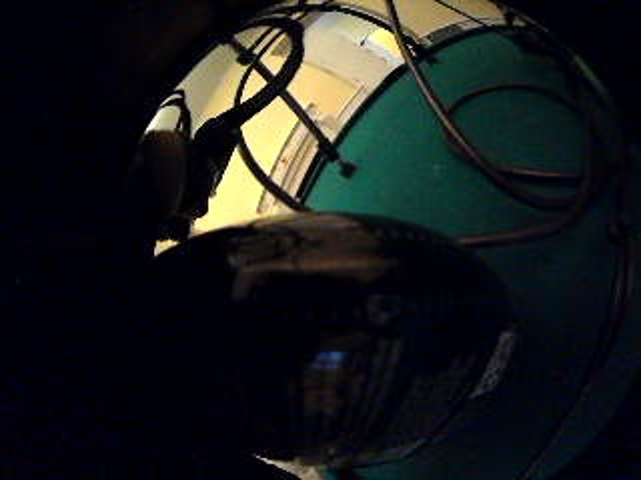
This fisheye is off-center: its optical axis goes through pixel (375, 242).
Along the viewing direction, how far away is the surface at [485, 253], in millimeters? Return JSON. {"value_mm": 84}
